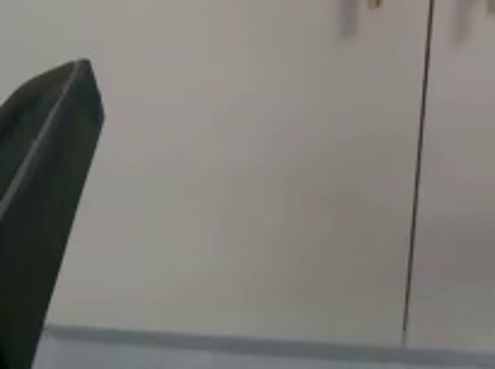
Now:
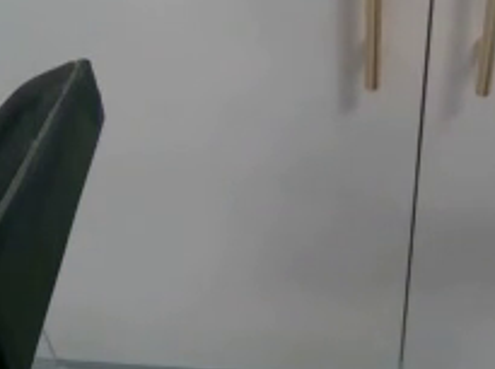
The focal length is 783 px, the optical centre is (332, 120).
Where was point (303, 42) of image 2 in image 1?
out of view
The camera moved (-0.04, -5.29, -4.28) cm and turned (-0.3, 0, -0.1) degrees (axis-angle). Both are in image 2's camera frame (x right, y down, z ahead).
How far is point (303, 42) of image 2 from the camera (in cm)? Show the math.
In image 1: out of view, so can't triangulate
Depth by eye ≈ 55.5 cm
